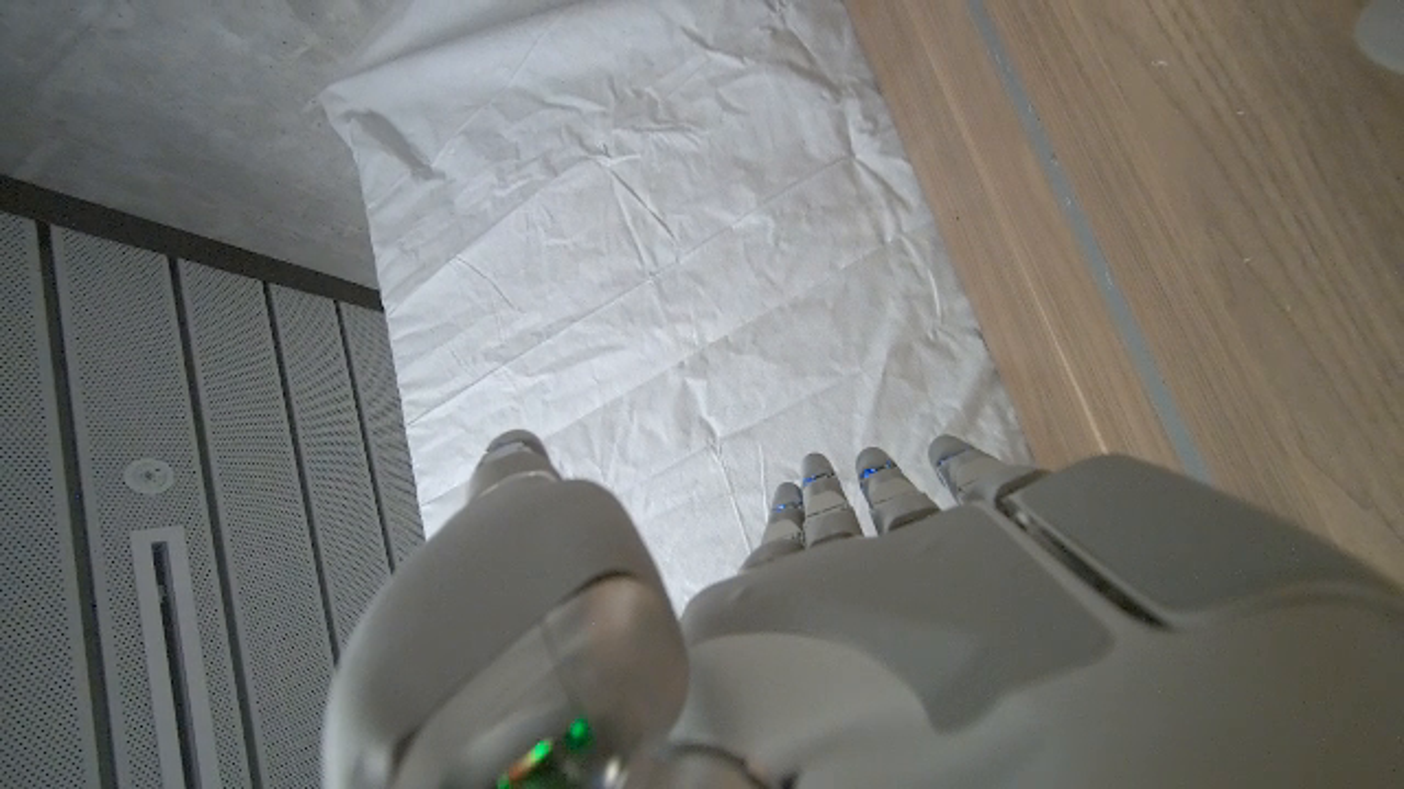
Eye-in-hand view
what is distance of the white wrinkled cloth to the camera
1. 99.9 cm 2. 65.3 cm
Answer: 2. 65.3 cm
